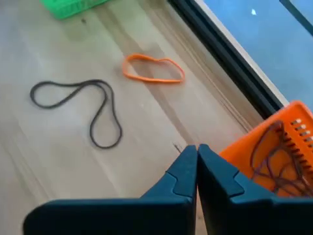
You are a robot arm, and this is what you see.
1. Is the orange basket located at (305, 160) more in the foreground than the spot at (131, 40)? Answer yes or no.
yes
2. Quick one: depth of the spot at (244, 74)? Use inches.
about 9.5 inches
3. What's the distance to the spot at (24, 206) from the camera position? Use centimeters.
about 21.0 centimeters
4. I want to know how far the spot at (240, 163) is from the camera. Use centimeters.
about 22.2 centimeters
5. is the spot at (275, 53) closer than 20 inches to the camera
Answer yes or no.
no
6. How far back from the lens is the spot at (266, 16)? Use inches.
about 50.9 inches
